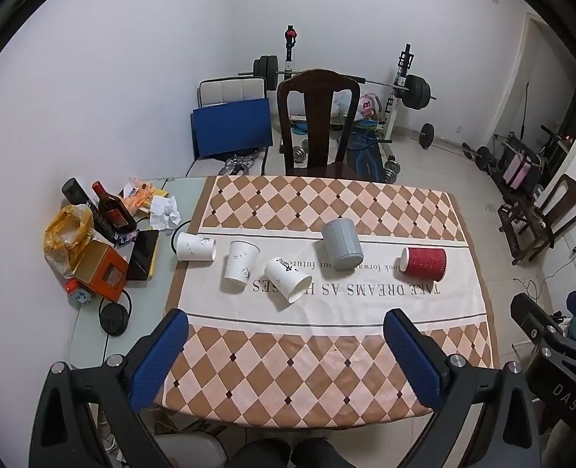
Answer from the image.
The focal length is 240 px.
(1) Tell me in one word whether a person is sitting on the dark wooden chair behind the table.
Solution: No
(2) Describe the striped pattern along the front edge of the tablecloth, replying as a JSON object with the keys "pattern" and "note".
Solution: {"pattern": "diamonds", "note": "The front part of the tablecloth has brown and white diamonds, not stripes."}
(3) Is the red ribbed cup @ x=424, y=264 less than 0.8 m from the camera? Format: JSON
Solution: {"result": true}
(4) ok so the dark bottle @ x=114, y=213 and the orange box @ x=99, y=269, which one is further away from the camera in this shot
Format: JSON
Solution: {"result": "dark bottle"}
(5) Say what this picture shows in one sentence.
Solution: A robot's black gripper fingers reach toward a table with a diamond-patterned cloth holding several cup-like objects in white, grey and red, with a cluttered side table on the left and a barbell on a rack behind.
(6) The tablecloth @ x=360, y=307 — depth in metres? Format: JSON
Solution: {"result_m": 0.525}
